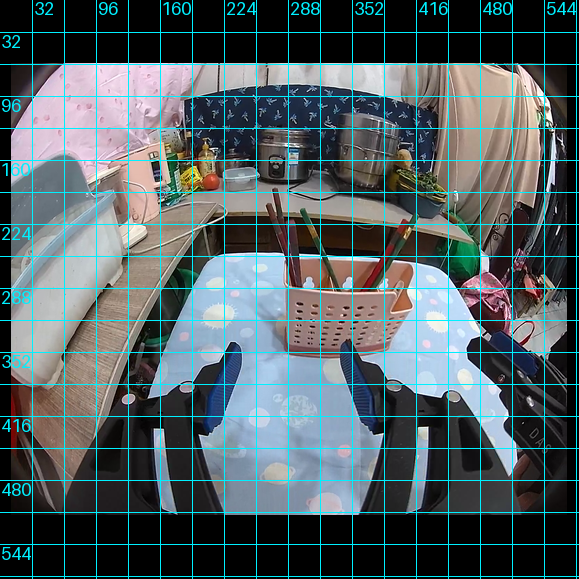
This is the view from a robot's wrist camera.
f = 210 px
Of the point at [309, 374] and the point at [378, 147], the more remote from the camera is the point at [378, 147].
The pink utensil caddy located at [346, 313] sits 10.2 inches from the camera.
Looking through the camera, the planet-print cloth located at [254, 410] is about 10.4 inches away.
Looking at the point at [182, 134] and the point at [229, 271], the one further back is the point at [182, 134].
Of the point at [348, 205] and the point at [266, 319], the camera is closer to the point at [266, 319].
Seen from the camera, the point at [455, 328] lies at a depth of 14.3 inches.
